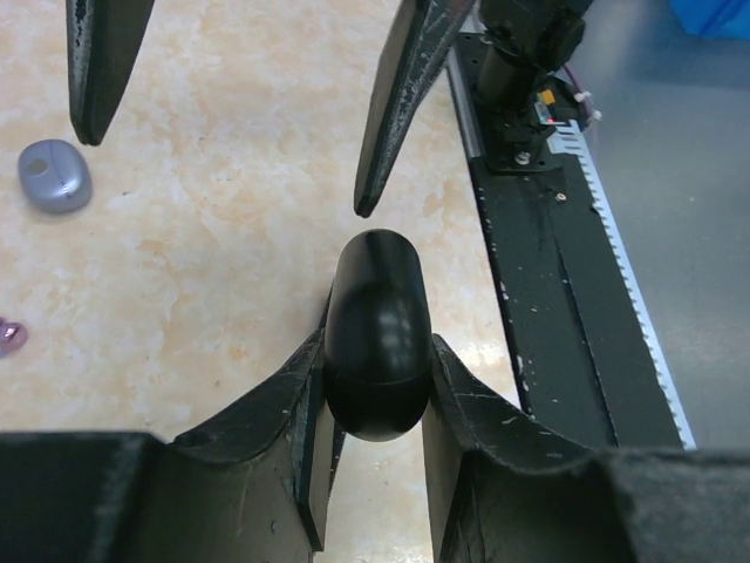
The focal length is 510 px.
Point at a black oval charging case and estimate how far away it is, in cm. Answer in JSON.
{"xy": [376, 334], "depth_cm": 10.6}
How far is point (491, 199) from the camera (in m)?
0.471
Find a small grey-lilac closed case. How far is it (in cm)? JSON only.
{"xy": [54, 176], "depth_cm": 38.2}
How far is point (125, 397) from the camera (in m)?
0.341
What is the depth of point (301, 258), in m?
0.413
